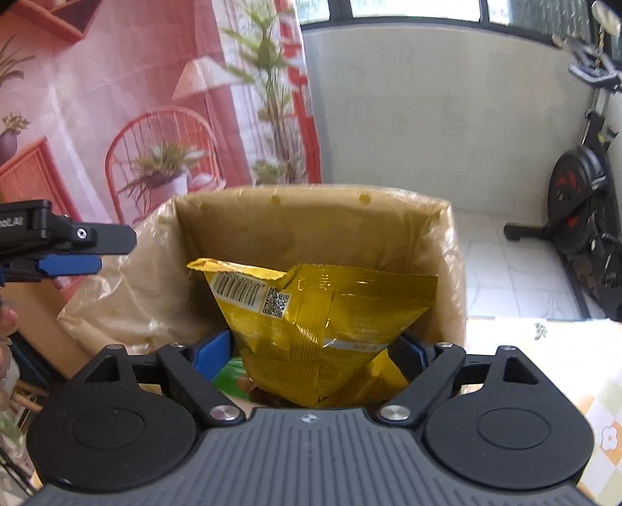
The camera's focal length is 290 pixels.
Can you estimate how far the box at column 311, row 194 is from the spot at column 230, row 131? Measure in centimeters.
85.9 cm

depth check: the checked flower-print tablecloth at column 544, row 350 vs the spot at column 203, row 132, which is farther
The spot at column 203, row 132

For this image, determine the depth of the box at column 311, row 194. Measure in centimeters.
26.0 cm

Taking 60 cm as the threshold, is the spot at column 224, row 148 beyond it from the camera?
Yes

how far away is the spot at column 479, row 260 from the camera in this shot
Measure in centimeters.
114.9 cm

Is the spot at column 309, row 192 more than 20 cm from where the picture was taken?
Yes

